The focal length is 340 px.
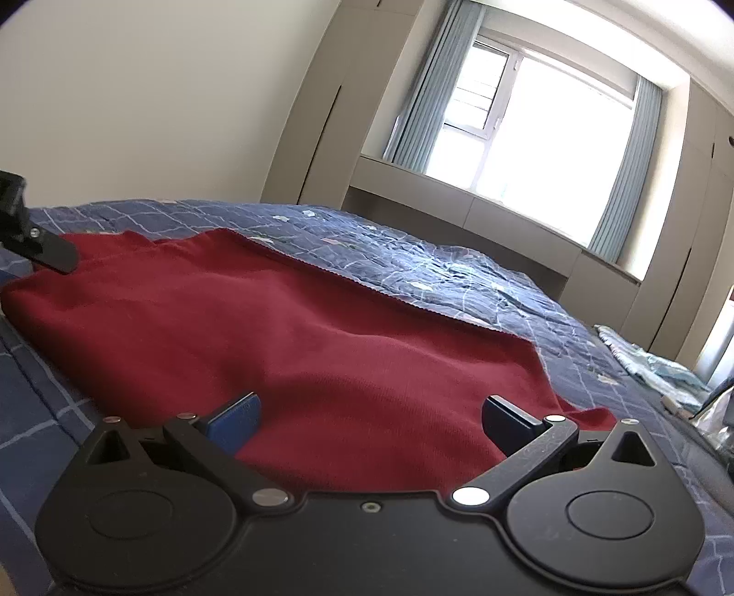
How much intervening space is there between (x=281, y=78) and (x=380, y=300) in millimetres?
1955

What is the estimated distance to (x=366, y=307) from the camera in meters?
0.330

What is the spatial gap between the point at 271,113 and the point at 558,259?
1.868 m

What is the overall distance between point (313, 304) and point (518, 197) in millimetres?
2374

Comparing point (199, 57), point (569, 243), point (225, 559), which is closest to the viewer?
point (225, 559)

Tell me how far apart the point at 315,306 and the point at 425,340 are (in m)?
0.104

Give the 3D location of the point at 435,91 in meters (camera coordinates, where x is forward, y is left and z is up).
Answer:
(2.032, -0.452, 1.586)

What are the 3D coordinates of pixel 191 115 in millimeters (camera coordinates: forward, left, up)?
(1217, 820, 911)

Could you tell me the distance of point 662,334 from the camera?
158.5cm

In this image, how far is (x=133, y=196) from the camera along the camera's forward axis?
1137 millimetres

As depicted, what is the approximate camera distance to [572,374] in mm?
414

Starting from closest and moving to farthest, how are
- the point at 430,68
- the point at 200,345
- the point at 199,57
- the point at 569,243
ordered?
1. the point at 200,345
2. the point at 199,57
3. the point at 569,243
4. the point at 430,68

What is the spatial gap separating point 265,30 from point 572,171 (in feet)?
7.310

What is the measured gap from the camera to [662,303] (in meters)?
1.552

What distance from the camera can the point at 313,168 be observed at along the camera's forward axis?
1938 mm

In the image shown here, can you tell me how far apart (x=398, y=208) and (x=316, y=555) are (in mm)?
2143

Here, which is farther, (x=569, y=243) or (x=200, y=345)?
(x=569, y=243)

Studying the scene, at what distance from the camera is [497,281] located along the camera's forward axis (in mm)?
1004

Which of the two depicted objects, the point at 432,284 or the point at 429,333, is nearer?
the point at 429,333

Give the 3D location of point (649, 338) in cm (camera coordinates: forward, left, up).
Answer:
(162.1, -174.3, -14.5)

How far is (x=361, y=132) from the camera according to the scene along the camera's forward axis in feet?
5.960

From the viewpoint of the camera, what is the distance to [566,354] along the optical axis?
509 millimetres

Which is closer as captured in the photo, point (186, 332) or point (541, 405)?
point (186, 332)
